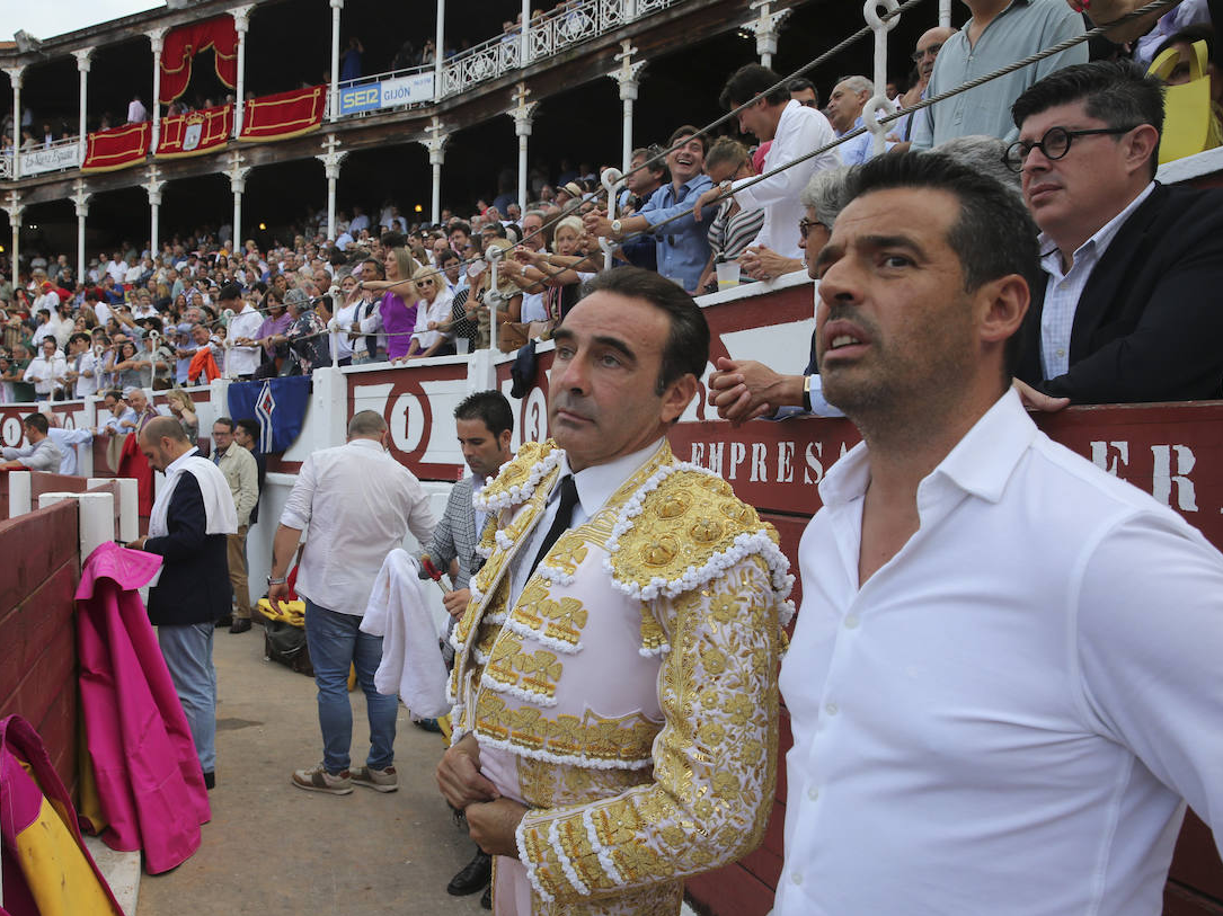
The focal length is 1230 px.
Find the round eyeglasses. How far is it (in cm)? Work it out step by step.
Pixel: (1054, 144)
Edge pixels: (1000, 158), (1136, 125)
Size in pixels = sqrt((1136 - 1000)^2 + (158 - 125)^2) = 140 px
Real size ≈ 19.9 cm
Distance = focal length * real size / size in pixels = 1230 * 19.9 / 140 = 174.8 cm
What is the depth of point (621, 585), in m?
1.571
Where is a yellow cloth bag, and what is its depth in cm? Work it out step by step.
Pixel: (1188, 106)
Edge pixels: (1190, 153), (1194, 41)
Size in pixels = sqrt((1194 - 1190)^2 + (153 - 41)^2) = 112 px
Real size ≈ 20.8 cm
Distance = focal length * real size / size in pixels = 1230 * 20.8 / 112 = 228.4 cm
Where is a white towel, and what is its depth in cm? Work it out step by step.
Pixel: (406, 637)
Edge pixels: (387, 552), (423, 716)
Size in pixels = sqrt((423 - 387)^2 + (716 - 552)^2) = 168 px
Real size ≈ 52.4 cm
Distance = focal length * real size / size in pixels = 1230 * 52.4 / 168 = 383.6 cm
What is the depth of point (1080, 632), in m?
1.143
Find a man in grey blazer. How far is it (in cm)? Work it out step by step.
Pixel: (461, 543)
Edge pixels: (457, 891), (476, 394)
Size in pixels = sqrt((476 - 457)^2 + (891 - 394)^2) = 497 px
Real size ≈ 150.1 cm
Distance = focal length * real size / size in pixels = 1230 * 150.1 / 497 = 371.5 cm
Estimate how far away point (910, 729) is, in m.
1.203
